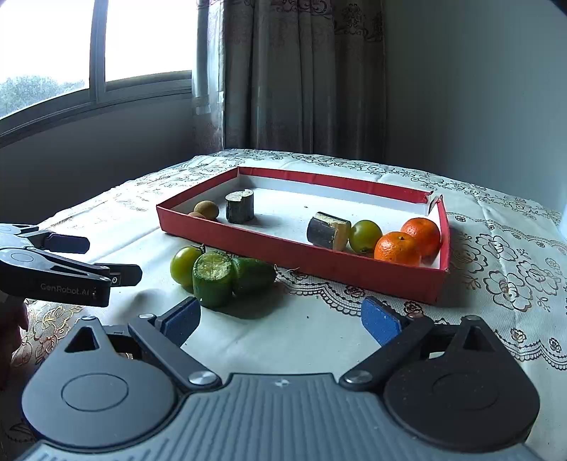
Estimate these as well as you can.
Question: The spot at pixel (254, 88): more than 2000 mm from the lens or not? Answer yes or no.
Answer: No

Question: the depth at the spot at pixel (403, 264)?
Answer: Roughly 186 mm

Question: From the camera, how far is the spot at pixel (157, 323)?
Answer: Roughly 87 mm

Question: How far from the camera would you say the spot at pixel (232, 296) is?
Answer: Roughly 210 mm

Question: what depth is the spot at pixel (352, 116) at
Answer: Roughly 1119 mm

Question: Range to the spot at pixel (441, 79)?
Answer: Roughly 874 mm

